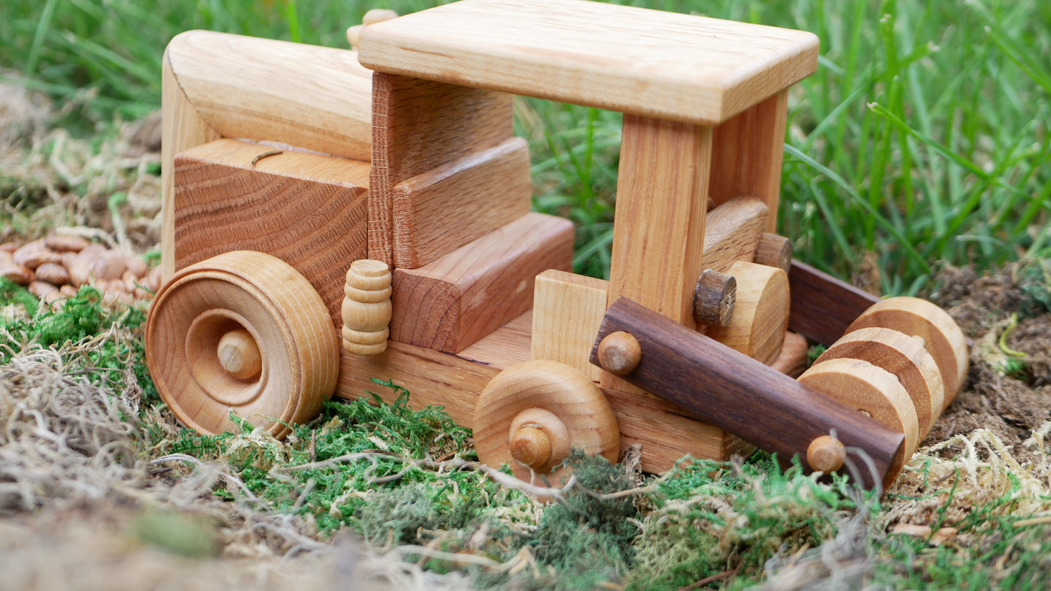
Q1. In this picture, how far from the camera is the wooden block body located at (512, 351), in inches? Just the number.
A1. 18

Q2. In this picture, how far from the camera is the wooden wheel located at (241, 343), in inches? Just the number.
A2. 18

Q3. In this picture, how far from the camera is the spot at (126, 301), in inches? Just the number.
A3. 20

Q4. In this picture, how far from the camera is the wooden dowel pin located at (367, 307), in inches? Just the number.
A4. 17

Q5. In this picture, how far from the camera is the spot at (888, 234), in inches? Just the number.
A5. 22

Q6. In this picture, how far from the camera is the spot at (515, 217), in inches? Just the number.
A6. 19

